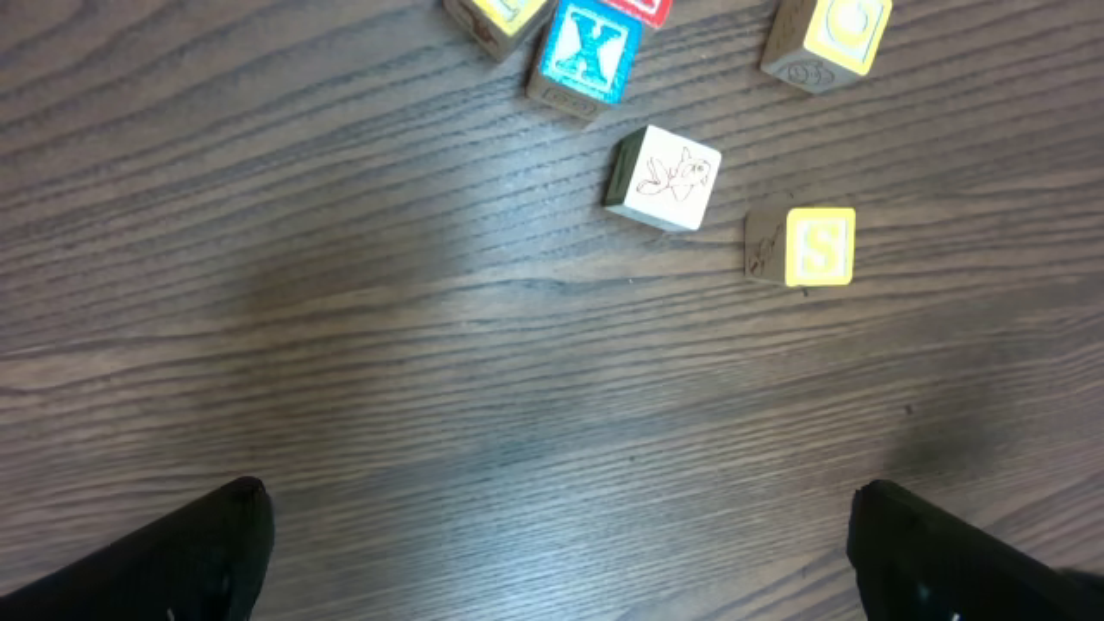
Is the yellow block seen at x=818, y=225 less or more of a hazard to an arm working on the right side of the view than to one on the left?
more
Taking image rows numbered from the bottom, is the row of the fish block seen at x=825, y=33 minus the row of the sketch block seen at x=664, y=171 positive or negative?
positive
